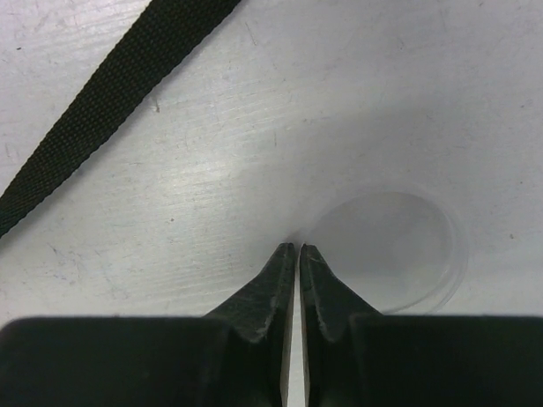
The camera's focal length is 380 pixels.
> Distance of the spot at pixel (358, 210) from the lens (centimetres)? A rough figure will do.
roughly 14 cm
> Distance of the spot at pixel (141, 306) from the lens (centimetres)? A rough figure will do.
roughly 16 cm
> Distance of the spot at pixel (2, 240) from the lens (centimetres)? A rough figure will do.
roughly 15 cm
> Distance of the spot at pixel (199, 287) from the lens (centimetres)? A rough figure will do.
roughly 16 cm
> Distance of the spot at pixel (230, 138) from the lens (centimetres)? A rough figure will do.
roughly 13 cm
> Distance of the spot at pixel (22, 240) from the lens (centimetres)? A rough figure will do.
roughly 15 cm
